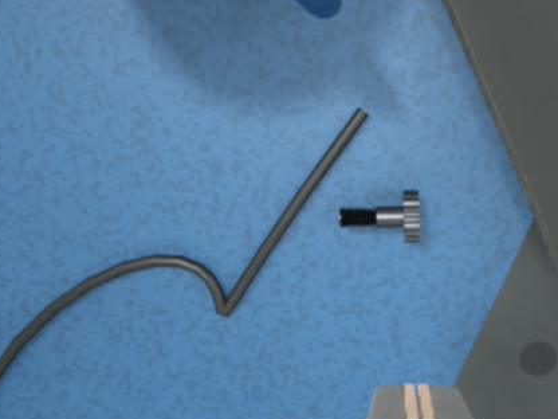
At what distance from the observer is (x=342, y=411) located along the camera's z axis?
0.241 metres

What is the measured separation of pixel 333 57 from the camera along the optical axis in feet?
0.686

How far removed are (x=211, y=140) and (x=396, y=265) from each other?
0.085 meters

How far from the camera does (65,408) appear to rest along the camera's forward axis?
0.869 feet

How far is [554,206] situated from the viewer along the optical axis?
19.7 centimetres

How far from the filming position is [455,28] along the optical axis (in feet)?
0.636

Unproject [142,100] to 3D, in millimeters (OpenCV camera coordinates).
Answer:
(-49, -40, 227)

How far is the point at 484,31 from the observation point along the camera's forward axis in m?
0.189

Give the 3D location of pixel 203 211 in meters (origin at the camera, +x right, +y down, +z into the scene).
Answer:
(-0.028, 0.001, 0.232)

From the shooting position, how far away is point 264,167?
22.3cm

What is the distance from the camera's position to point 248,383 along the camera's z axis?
24.6 cm
